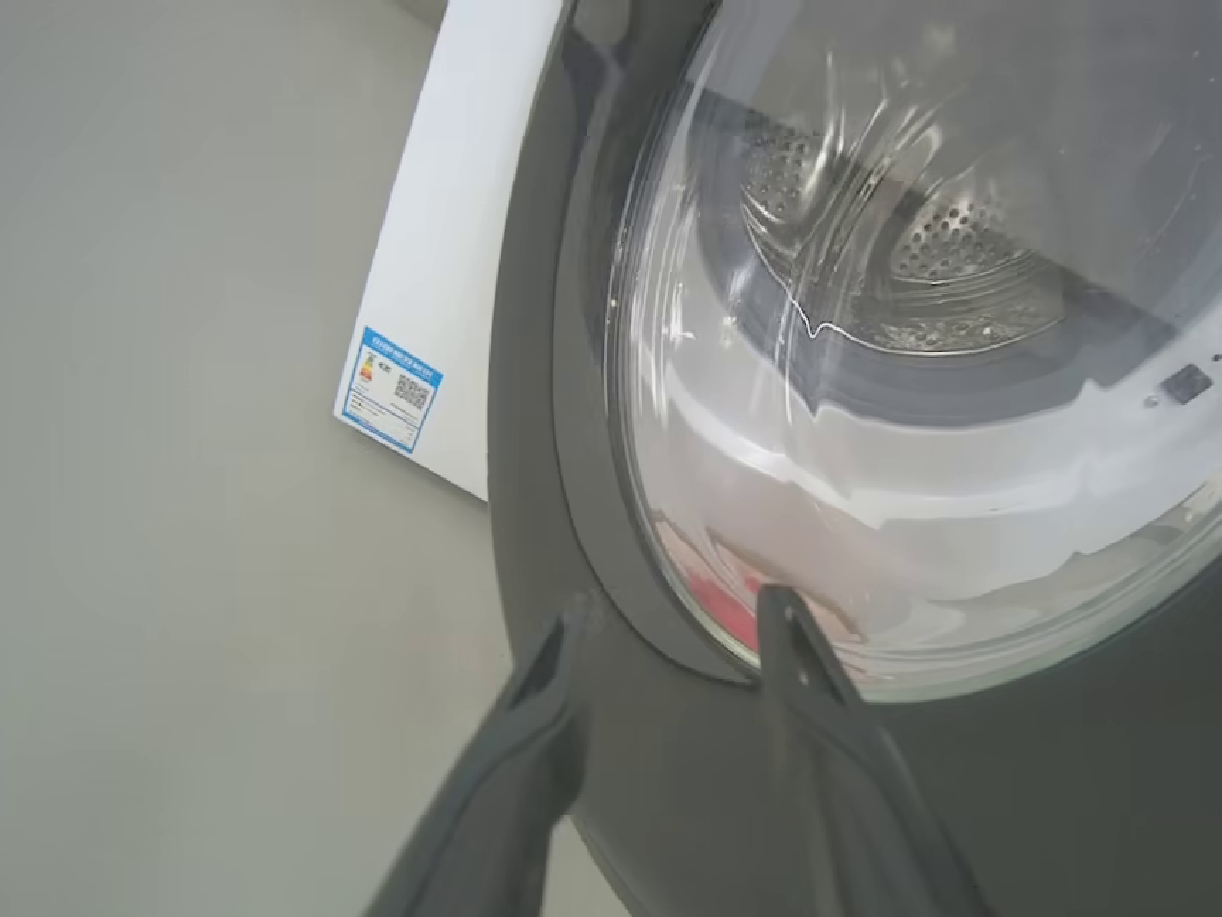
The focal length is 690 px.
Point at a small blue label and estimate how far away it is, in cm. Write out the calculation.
Position in the image: (391, 388)
Edge pixels: (351, 375), (431, 410)
Apparent size = √((431 - 351)² + (410 - 375)²) = 87 px
Physical size ≈ 8.2 cm
Depth = focal length · physical size / apparent size = 690 · 8.2 / 87 = 65.0 cm
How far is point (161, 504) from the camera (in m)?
0.565
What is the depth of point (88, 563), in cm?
51.4
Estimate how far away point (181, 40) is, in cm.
81.3
